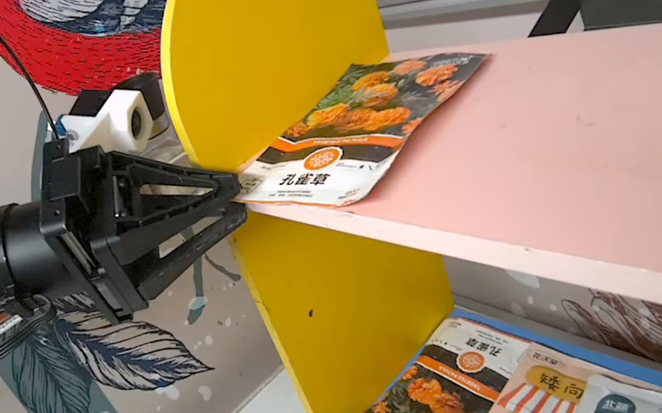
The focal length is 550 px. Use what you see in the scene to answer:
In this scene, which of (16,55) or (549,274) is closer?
(549,274)

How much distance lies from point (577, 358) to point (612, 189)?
310mm

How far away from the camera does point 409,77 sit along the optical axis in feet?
1.30

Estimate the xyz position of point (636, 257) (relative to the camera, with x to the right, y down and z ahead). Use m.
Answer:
(0.098, 0.016, 0.192)

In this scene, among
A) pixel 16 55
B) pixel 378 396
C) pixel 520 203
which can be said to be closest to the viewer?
pixel 520 203

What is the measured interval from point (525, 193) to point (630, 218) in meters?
0.04

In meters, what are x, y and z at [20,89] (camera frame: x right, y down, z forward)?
(-0.350, -0.122, 0.594)

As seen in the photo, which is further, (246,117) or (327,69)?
(327,69)

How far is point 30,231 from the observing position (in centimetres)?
28.9

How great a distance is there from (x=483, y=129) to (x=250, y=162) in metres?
0.15

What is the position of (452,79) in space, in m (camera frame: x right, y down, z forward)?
(0.074, -0.074, 0.368)

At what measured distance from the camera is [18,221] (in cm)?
29.3

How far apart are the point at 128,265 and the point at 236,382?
0.59 m

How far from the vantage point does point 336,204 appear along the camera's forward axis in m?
0.29

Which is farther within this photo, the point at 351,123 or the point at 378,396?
the point at 378,396

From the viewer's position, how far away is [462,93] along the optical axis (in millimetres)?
354

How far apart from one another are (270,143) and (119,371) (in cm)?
47.3

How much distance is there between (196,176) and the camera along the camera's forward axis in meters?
0.32

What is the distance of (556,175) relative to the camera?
24.8cm

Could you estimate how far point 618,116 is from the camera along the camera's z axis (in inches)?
10.66

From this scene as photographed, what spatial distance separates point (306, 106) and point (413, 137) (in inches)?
4.39

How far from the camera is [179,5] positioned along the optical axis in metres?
0.34

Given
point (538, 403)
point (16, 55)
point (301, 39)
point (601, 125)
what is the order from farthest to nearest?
1. point (16, 55)
2. point (538, 403)
3. point (301, 39)
4. point (601, 125)
